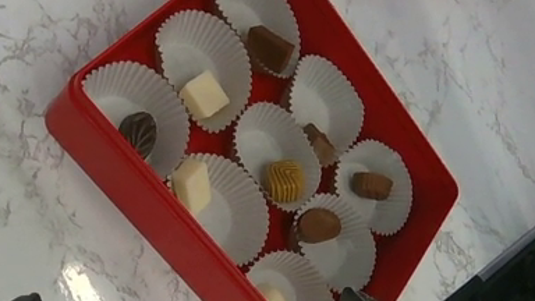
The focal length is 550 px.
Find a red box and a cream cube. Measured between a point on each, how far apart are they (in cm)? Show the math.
Red box: at (91, 140), depth: about 30.9 cm
Cream cube: at (202, 95), depth: about 37.3 cm
Offset across the image: about 7.6 cm
Depth offset = 37.3 - 30.9 = 6.4 cm
Total distance = sqrt(offset across the image^2 + depth offset^2) = sqrt(7.6^2 + 6.4^2) = 9.9 cm
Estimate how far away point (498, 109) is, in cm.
57.5
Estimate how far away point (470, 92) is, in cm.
55.6
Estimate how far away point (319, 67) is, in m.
0.42
